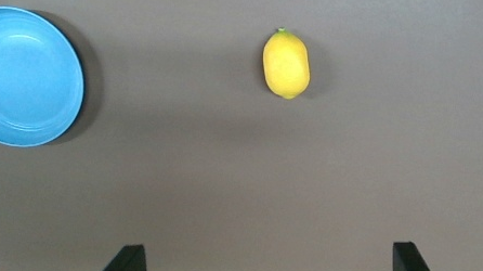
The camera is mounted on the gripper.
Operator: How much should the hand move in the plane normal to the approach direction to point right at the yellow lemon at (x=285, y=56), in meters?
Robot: left by 0.002, then up by 0.066
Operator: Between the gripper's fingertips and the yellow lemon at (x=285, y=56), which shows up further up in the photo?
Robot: The yellow lemon at (x=285, y=56)
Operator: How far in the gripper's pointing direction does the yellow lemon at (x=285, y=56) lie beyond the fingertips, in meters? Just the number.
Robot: 0.370
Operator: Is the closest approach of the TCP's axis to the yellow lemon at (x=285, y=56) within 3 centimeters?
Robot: No
